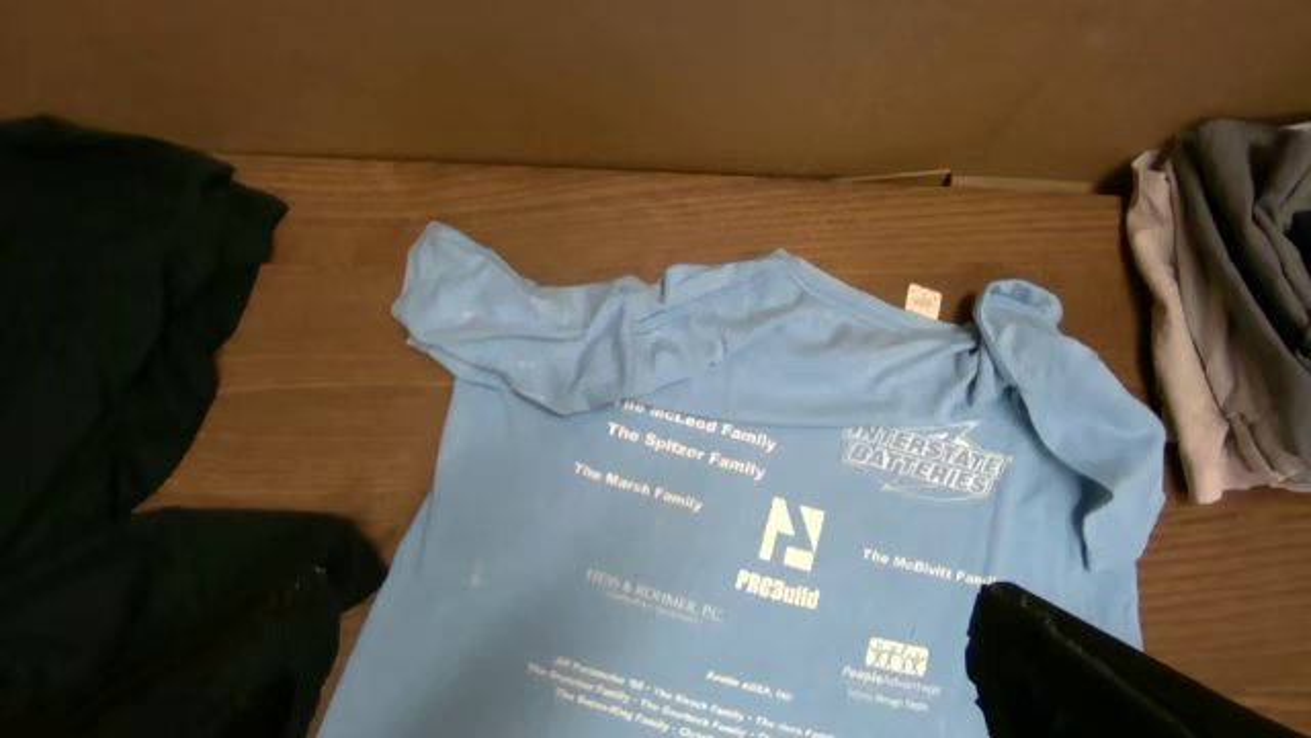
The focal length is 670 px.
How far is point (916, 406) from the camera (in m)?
0.478
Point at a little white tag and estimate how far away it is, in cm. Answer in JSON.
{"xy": [922, 298], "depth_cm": 50.2}
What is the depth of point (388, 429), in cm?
43.0
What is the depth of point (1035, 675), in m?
0.080
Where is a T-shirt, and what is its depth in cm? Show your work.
Position in the image: (758, 458)
Edge pixels: (435, 485), (1144, 543)
Apparent size = √((1144 − 435)² + (543 − 485)²) = 711 px
Actual size ≈ 48.5 cm
Distance from the camera = focal length × actual size / apparent size = 670 × 48.5 / 711 = 45.7 cm
